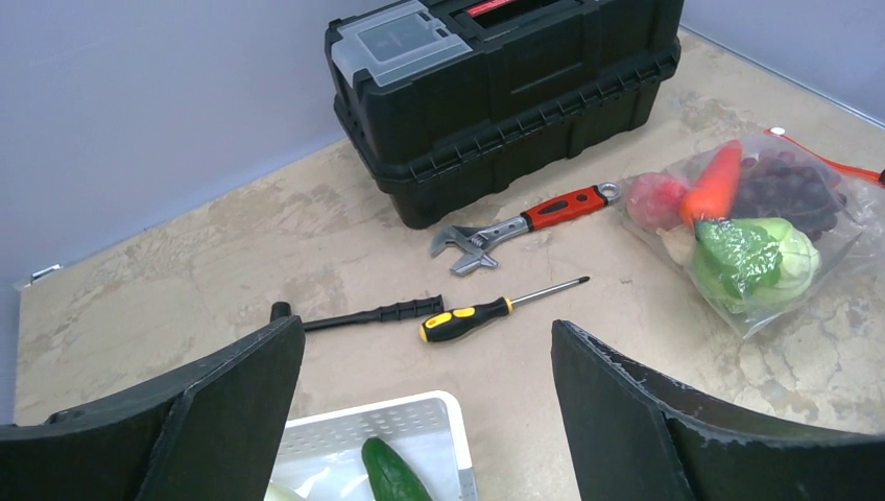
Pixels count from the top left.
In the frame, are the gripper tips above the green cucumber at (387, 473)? Yes
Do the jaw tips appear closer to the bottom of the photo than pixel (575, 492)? No
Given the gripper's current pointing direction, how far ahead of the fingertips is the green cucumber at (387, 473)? 3.7 cm
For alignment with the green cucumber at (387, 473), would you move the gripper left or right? Left
